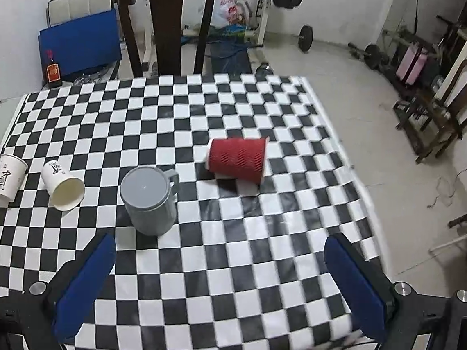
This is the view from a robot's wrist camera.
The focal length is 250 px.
What's the red ribbed paper cup's width? Round it. Best guess: 0.07 metres.
How long is it, the red ribbed paper cup? Round it. Estimated 0.11 metres.
How far is the red ribbed paper cup from me, looking through this camera? Round it. Roughly 0.45 metres from the viewpoint.
